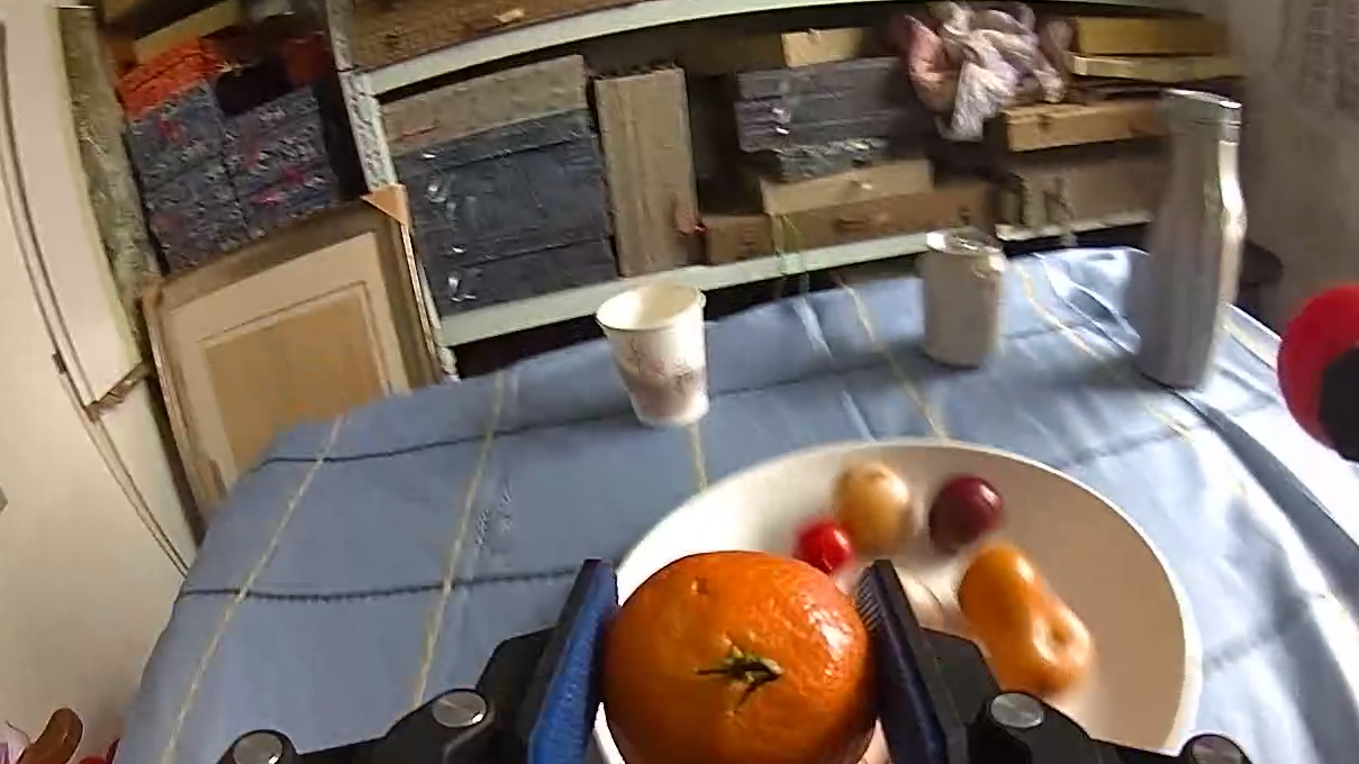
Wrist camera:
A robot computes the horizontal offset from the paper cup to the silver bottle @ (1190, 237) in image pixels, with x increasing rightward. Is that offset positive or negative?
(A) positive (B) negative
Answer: (A) positive
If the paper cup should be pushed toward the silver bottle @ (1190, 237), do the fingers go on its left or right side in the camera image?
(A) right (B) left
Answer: (B) left
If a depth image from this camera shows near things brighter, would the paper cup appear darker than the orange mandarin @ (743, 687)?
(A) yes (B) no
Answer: (A) yes
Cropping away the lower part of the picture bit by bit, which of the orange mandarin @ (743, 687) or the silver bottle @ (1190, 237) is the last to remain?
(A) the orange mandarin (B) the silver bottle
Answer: (B) the silver bottle
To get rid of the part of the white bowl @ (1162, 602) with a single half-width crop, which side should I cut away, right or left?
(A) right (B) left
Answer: (A) right
